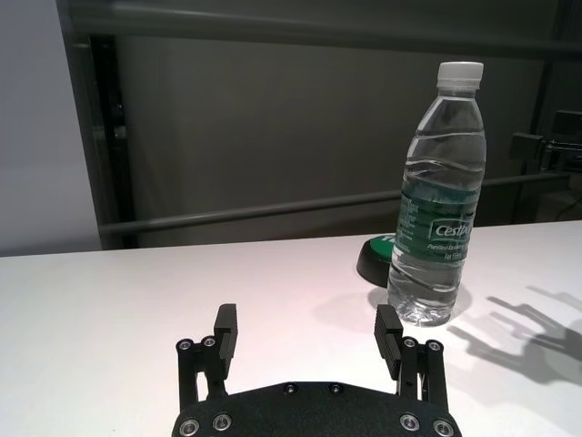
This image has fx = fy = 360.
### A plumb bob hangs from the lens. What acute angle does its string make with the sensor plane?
21 degrees

